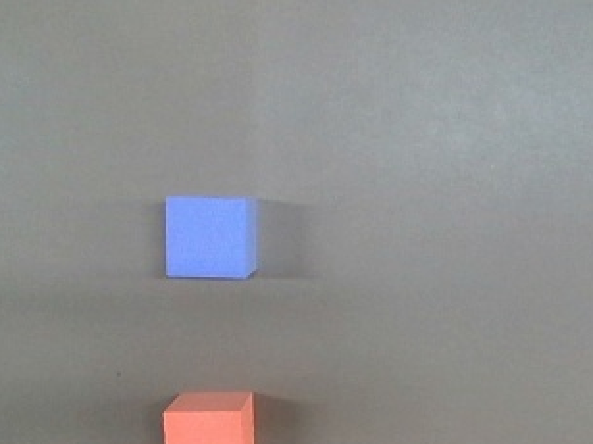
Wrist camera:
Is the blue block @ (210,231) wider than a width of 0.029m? Yep
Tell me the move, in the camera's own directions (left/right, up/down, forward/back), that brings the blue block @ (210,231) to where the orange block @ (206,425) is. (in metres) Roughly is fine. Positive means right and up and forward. -0.01, -0.15, 0.03
